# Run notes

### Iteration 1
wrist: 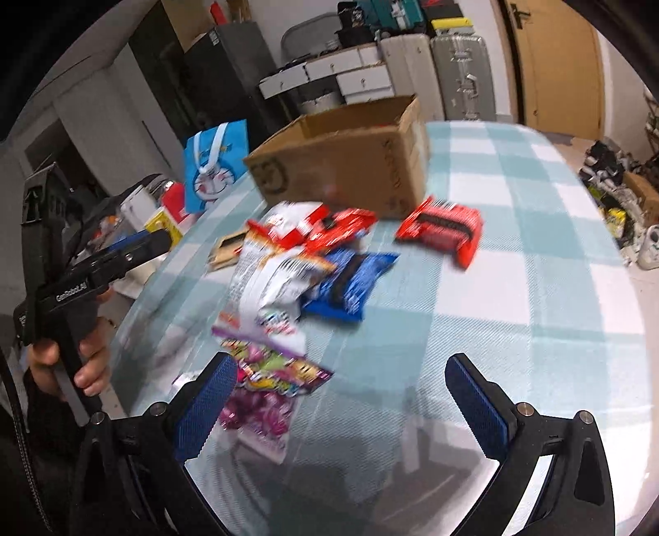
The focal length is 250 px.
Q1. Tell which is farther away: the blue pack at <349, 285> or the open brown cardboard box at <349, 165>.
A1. The open brown cardboard box.


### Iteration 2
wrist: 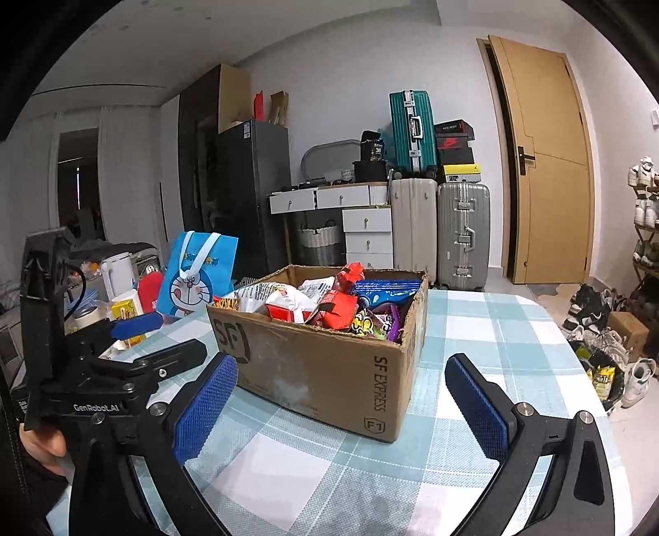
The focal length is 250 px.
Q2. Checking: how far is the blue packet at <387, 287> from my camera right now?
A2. 10.6 in.

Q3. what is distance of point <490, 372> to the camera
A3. 11.0 in.

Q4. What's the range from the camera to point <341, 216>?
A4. 87.4 in.

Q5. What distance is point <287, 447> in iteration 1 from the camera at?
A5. 6.3 in.

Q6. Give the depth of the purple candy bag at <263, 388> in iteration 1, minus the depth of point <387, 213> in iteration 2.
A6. -66.1 in.

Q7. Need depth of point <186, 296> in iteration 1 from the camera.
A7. 13.1 in.

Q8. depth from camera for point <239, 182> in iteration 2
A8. 86.3 in.

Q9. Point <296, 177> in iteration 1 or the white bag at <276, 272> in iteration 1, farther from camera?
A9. Point <296, 177> in iteration 1.

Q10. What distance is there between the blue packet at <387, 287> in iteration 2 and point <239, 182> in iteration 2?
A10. 94.5 in.

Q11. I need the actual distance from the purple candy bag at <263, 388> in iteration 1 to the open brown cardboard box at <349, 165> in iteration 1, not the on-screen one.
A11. 8.8 in.

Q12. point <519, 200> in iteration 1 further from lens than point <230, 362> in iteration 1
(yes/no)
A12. Yes.

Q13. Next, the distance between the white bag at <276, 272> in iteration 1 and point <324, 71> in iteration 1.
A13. 80.8 in.

